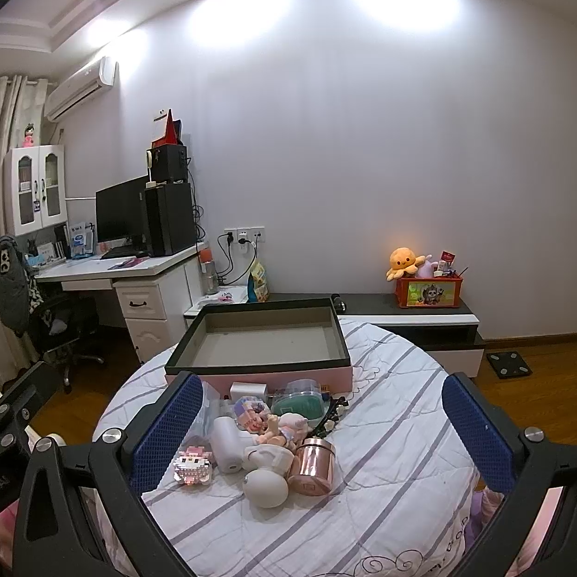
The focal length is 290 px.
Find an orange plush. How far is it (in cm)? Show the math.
Pixel: (404, 261)
Endpoints: (389, 260), (415, 273)
Apparent size = sqrt((415 - 389)^2 + (273 - 260)^2) = 29 px
Real size: about 14.5 cm
Depth = focal length * real size / apparent size = 290 * 14.5 / 29 = 145.0 cm
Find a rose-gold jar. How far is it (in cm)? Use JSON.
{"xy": [311, 471], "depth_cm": 24.4}
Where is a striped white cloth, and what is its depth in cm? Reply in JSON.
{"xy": [394, 515], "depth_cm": 21.1}
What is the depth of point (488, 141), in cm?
123.6
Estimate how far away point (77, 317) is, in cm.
137.1
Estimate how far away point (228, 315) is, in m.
0.591
